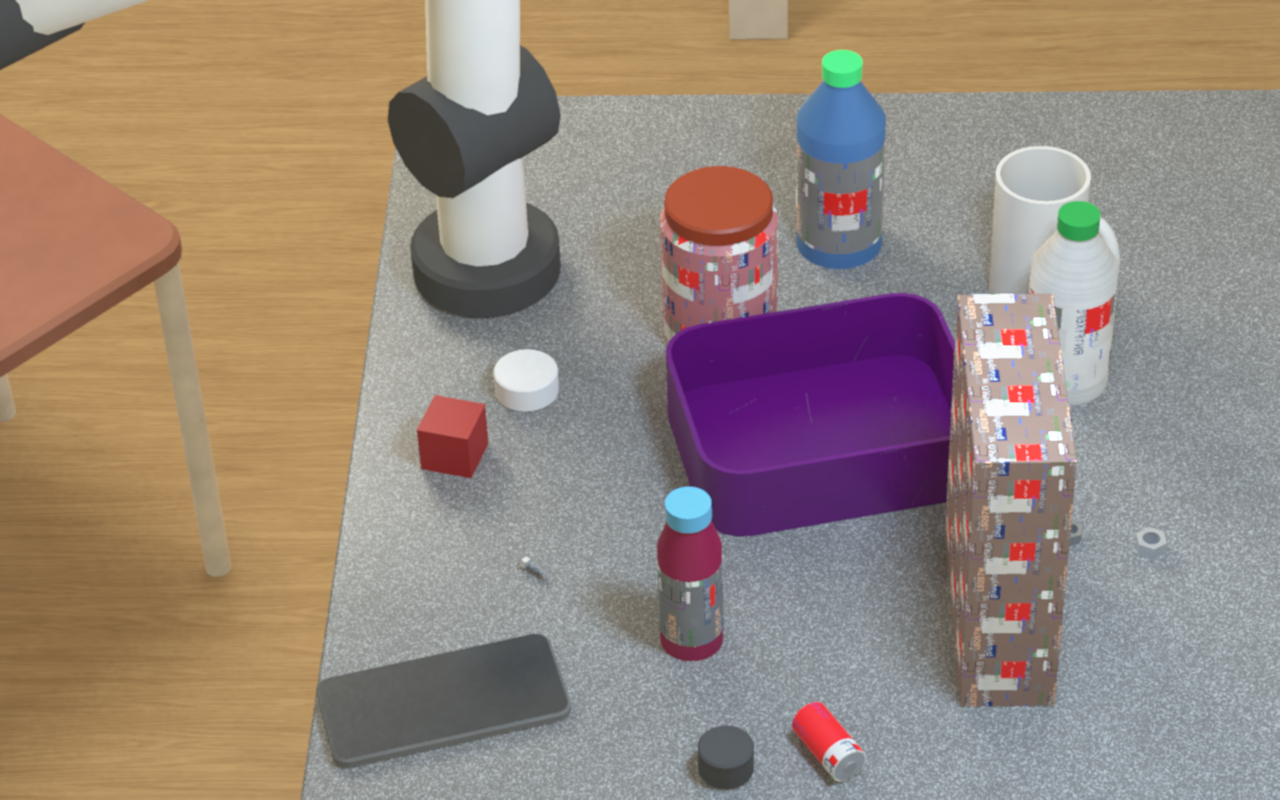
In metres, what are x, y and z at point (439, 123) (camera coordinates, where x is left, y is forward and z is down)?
(0.146, 2.171, -0.201)

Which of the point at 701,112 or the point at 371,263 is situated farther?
the point at 371,263

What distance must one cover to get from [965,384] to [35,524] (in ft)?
5.52

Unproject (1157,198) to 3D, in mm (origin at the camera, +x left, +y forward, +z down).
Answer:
(-411, 2370, -160)

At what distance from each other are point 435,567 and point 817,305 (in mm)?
347

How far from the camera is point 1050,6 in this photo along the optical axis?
4.00 m

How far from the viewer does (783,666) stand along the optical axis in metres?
2.01

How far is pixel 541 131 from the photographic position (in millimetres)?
2220

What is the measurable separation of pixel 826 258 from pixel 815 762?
0.51 meters

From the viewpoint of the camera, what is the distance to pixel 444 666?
78.93 inches

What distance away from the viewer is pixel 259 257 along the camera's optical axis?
3658mm

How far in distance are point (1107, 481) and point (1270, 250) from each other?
0.30 meters

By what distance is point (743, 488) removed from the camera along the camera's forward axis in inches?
81.44

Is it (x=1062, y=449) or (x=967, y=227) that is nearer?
(x=1062, y=449)

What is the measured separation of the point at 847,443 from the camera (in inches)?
85.19

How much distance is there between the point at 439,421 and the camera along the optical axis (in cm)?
214.2

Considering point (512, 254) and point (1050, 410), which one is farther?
point (512, 254)
